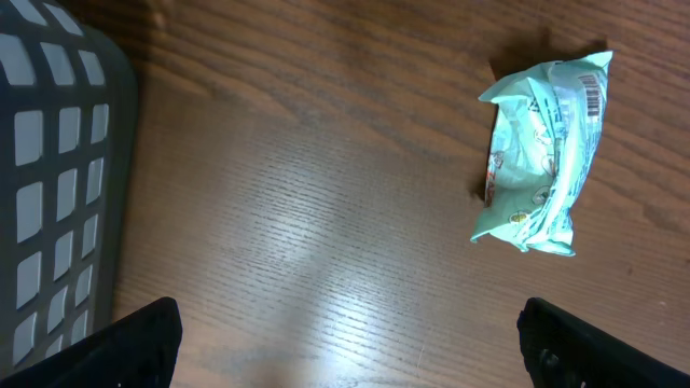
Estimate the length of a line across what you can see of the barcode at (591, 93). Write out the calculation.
Actual span ~ 2.4 cm
Opposite edges: (587, 74), (597, 116)
Span in pixels = sqrt((597 - 587)**2 + (116 - 74)**2) = 43 px
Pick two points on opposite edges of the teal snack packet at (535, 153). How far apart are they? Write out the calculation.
Actual span ~ 11.3 cm
Opposite edges: (523, 251), (547, 63)
Span in pixels = sqrt((547 - 523)**2 + (251 - 63)**2) = 190 px
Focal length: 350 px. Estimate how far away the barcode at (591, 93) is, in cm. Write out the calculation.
Depth = focal length * actual span / span in pixels = 350 * 2.4 / 43 = 19.5 cm
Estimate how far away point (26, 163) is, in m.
0.144
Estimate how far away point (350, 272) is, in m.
0.265
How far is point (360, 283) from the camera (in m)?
0.267
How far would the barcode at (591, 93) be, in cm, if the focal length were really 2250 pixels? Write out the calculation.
Depth = focal length * actual span / span in pixels = 2250 * 2.4 / 43 = 125.6 cm
